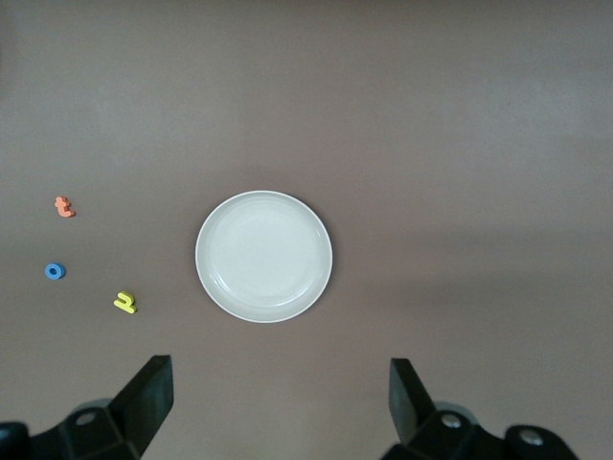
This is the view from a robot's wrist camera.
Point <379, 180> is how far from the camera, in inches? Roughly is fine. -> 21
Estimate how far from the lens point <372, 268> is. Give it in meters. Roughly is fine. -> 0.56
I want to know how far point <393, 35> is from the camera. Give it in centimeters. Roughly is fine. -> 50
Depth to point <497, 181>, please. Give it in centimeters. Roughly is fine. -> 54
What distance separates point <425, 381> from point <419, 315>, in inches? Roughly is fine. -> 5
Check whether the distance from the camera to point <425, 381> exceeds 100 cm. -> no
